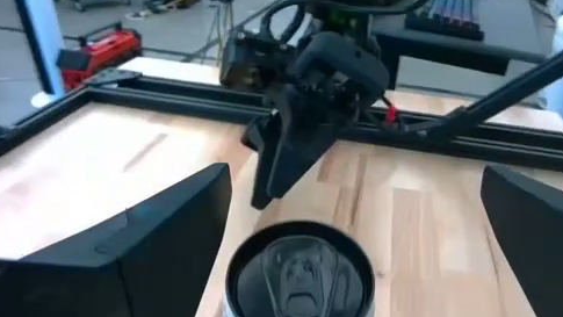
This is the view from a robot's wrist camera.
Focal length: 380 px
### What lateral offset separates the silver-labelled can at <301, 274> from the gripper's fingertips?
0.019 meters to the left

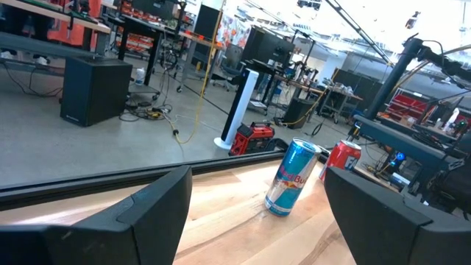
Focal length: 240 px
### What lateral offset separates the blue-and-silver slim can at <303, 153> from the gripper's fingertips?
0.094 meters to the right

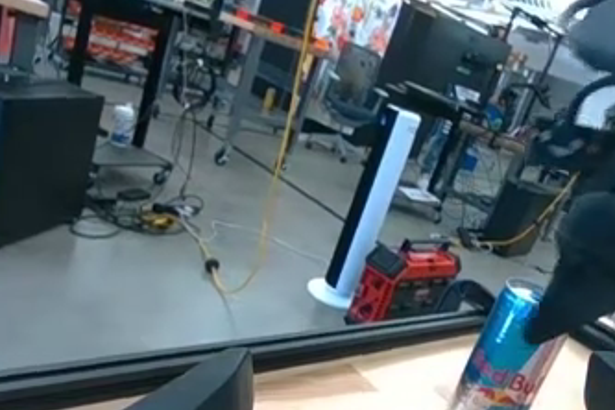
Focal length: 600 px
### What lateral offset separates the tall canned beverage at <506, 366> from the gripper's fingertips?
0.079 meters to the right

